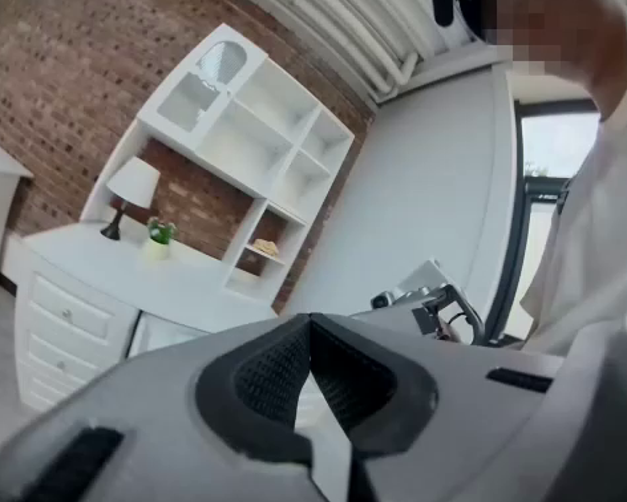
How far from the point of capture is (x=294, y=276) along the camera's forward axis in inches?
54.19

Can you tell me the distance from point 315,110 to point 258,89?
0.40m

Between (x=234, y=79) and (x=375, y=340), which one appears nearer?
(x=375, y=340)

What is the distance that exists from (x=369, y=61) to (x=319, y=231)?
154.3 centimetres

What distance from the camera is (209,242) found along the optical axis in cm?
118.9

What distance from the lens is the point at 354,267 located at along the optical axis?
112.6 centimetres

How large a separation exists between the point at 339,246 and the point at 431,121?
1118mm

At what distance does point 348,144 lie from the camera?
1.19 meters

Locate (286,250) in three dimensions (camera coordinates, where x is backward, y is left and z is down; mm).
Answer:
(-1250, 170, -2)

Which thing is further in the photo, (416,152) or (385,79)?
(385,79)

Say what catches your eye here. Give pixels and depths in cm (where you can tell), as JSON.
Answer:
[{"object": "small plant", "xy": [157, 233]}, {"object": "lamp", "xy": [133, 185], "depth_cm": 64.3}]

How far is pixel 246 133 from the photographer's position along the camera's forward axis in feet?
3.41

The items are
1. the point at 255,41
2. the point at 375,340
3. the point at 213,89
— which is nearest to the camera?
the point at 375,340

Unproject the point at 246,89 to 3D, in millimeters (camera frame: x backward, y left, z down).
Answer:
(-935, 411, -969)

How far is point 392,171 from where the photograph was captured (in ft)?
3.98

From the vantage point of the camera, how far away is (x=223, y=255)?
1270 millimetres

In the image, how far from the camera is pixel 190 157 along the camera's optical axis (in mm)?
877

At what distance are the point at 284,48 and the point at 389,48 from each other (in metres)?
0.96
